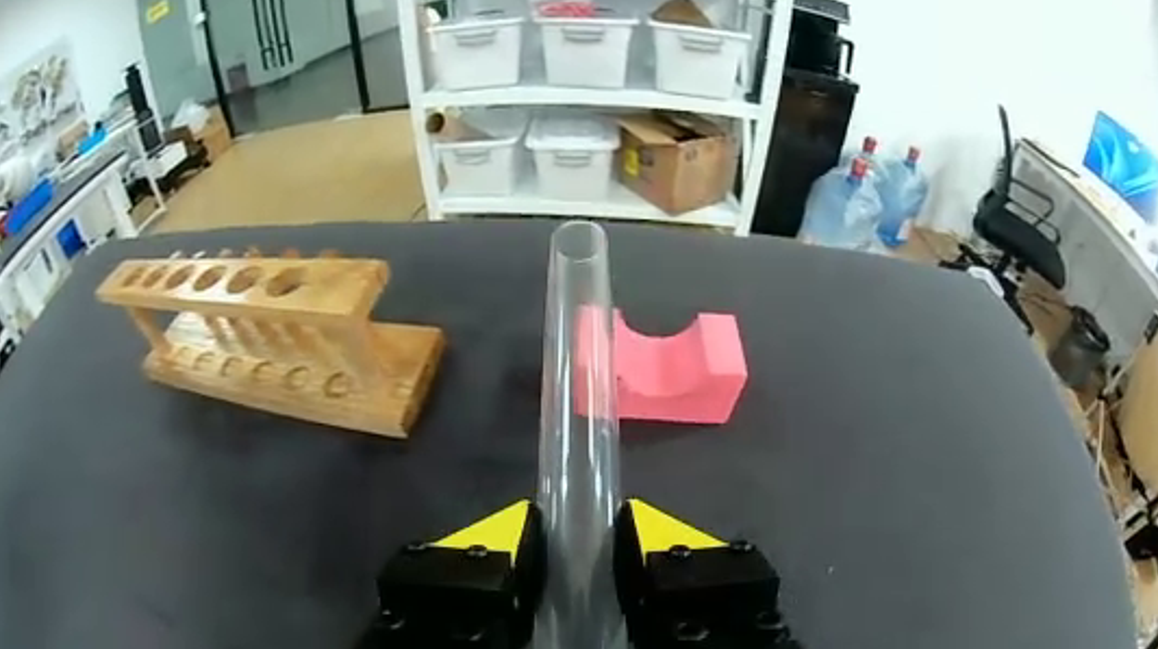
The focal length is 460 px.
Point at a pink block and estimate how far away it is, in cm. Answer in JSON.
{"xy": [681, 370], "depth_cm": 22.3}
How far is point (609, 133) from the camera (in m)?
1.436
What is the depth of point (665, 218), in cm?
153.2
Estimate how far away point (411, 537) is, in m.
0.180
